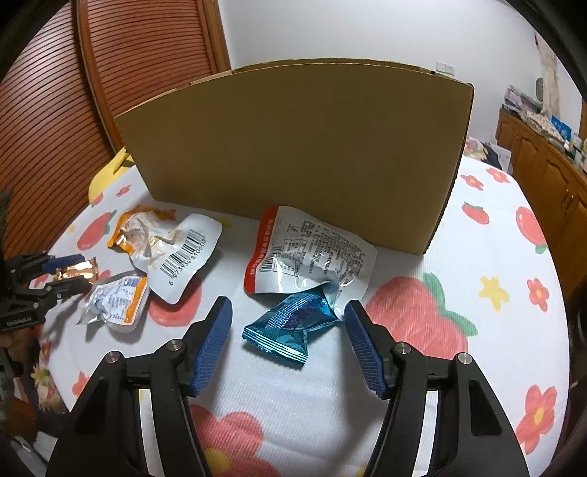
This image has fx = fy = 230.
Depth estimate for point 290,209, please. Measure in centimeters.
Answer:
Point 290,209 sits about 16.3 centimeters away.
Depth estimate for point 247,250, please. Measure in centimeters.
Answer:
Point 247,250 sits about 17.2 centimeters away.
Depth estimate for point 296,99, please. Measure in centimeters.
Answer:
Point 296,99 sits about 10.0 centimeters away.
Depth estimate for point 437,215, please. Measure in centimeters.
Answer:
Point 437,215 sits about 11.6 centimeters away.
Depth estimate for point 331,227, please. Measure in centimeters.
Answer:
Point 331,227 sits about 15.9 centimeters away.
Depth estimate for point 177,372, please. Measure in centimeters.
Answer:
Point 177,372 sits about 6.2 centimeters away.
